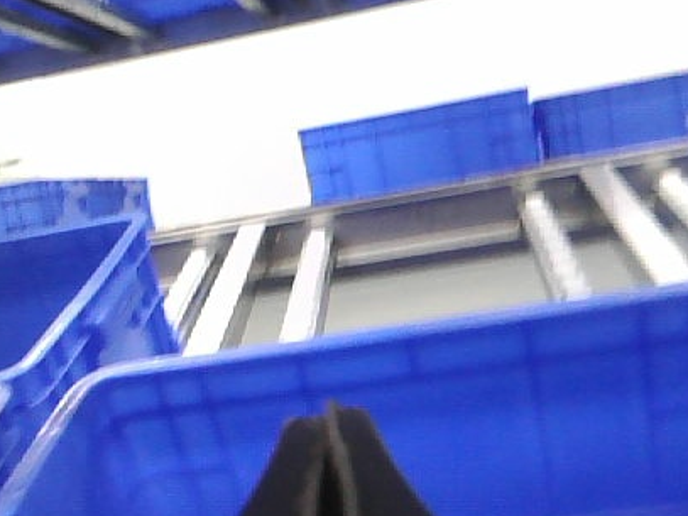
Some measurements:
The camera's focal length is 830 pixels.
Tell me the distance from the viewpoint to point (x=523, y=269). Around 1072 mm
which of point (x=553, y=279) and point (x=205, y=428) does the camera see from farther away Point (x=553, y=279)
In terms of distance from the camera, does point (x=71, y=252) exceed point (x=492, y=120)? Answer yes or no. No
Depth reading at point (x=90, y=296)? Around 669 mm
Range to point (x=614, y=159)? Around 1159 mm
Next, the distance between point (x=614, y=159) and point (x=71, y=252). Around 731 mm
